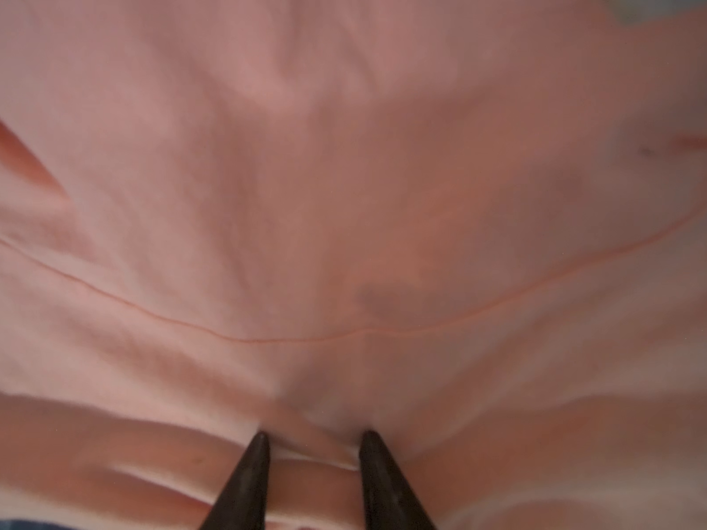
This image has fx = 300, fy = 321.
### How far is the fingertip position from the cloth at pixel (312,221)? In inches, please. A rough figure will do. Just the number.
3

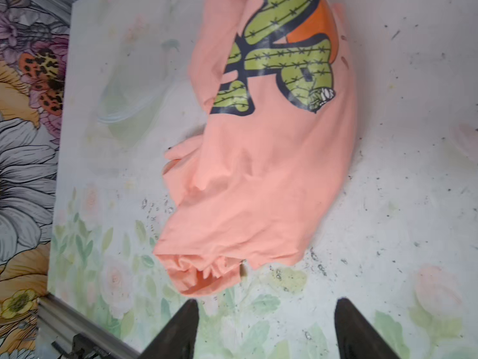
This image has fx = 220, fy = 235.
### How far is the fingertip position from the salmon T-shirt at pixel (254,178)? In inches, please. A rough figure will do. Just the number.
6

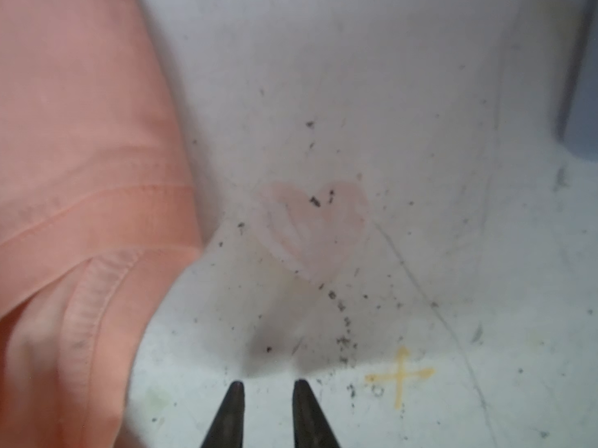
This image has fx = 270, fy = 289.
### How far is the fingertip position from the cloth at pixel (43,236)? In inches, please. A rough figure will do. Just the number.
3

